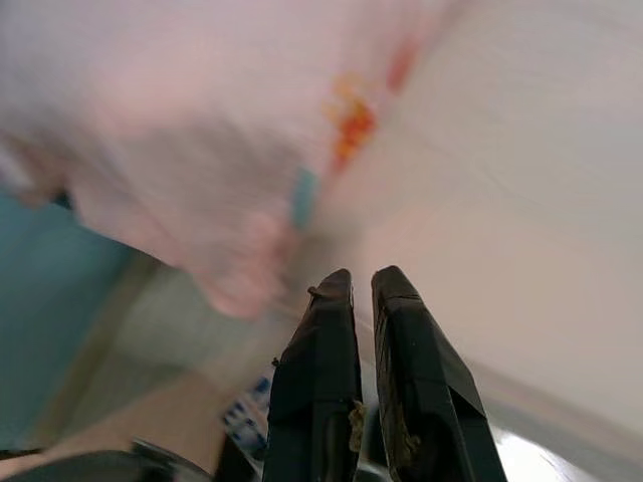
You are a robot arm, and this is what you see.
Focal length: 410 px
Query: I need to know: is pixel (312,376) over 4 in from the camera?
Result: no
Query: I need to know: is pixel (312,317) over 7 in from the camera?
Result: no
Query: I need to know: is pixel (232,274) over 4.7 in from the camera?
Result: yes
